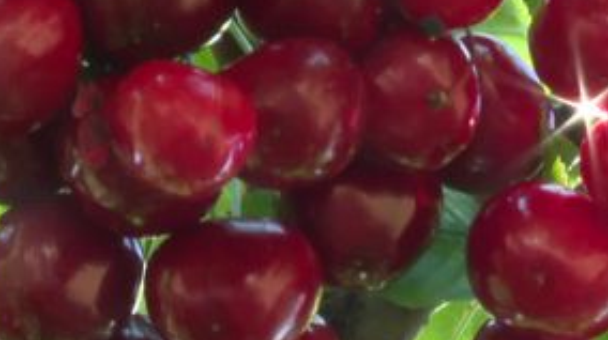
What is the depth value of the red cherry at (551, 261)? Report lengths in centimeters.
roughly 37.5 cm
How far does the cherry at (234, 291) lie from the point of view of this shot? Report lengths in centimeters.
roughly 36.9 cm
